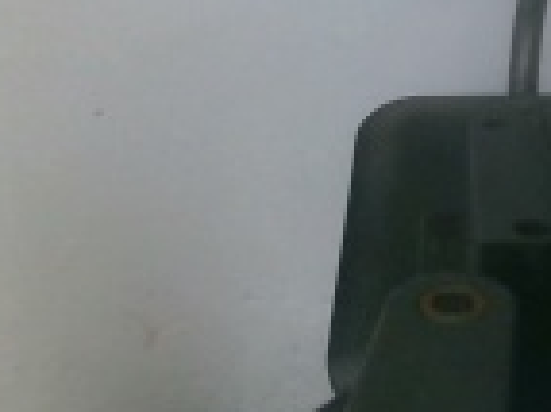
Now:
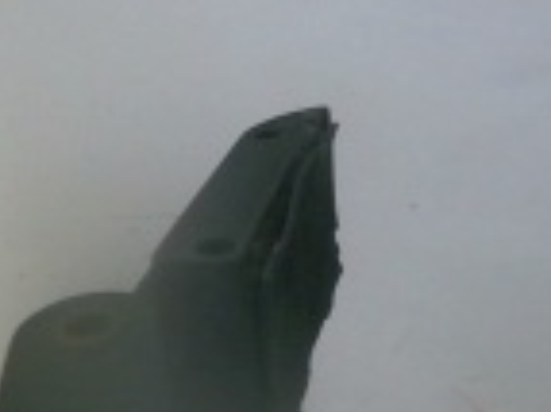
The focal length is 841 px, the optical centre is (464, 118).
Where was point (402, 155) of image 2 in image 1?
[92, 59]
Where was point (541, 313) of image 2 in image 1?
[231, 219]
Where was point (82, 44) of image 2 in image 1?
out of view
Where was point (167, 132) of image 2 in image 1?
out of view
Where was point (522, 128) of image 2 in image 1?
[231, 24]
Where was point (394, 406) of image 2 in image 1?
[53, 334]
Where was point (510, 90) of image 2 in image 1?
out of view
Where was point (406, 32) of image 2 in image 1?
out of view
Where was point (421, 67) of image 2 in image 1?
out of view
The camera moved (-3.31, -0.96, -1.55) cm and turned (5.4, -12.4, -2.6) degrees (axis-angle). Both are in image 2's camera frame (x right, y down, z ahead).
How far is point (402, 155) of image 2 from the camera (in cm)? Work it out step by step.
Same point in image 1: (92, 59)
Lens distortion: small
With the camera's turn undone = (92, 59) rotated by (-5.4, 12.4, 2.6) degrees = (295, 128)
Parallax in x = 295 − 402 = -107 px
Pixels from centre = 295 − 464 = -169 px
Depth = (focal length × move right − pixels from centre × move ahead) ÷ parallax = (841 × (-3.31) − (-169) × (-1.55)) ÷ (-107) = (-2783.71 − 261.95) ÷ (-107) = -3045.66 ÷ (-107) = 28.5 cm
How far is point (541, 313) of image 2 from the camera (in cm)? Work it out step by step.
Same point in image 1: (231, 219)
Lens distortion: small
With the camera's turn undone = (231, 219) rotated by (-5.4, 12.4, 2.6) degrees = (411, 289)
Parallax in x = 411 − 541 = -130 px
Pixels from centre = 411 − 464 = -53 px
Depth = (focal length × move right − pixels from centre × move ahead) ÷ parallax = (841 × (-3.31) − (-53) × (-1.55)) ÷ (-130) = (-2783.71 − 82.15) ÷ (-130) = -2865.86 ÷ (-130) = 22.0 cm
